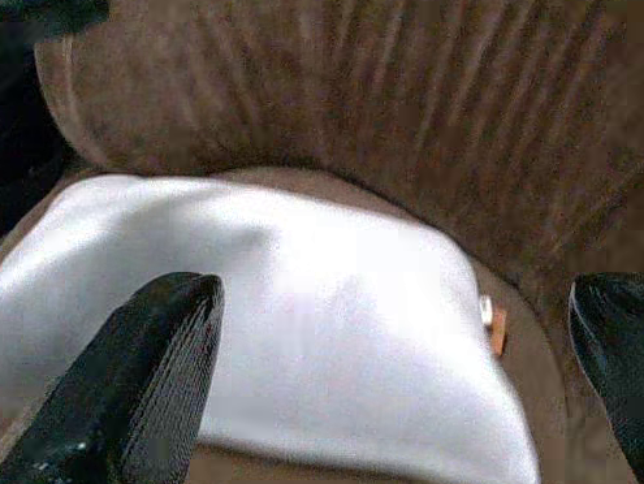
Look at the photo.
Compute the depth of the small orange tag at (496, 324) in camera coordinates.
The camera is separated from the small orange tag at (496, 324) by 0.523 m.

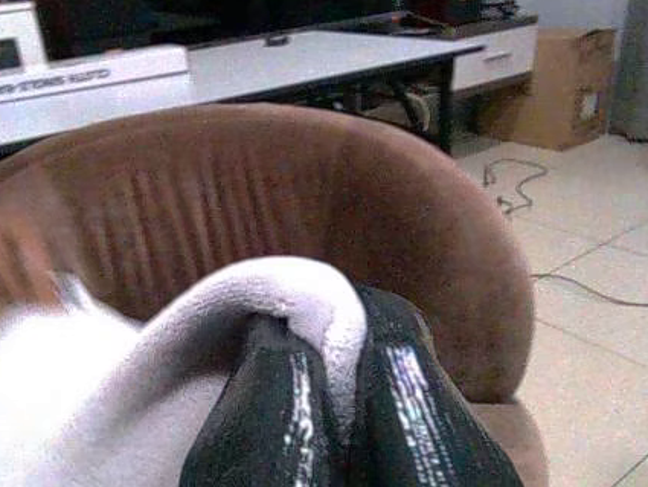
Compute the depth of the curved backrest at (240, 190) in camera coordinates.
The camera is separated from the curved backrest at (240, 190) by 0.942 m.

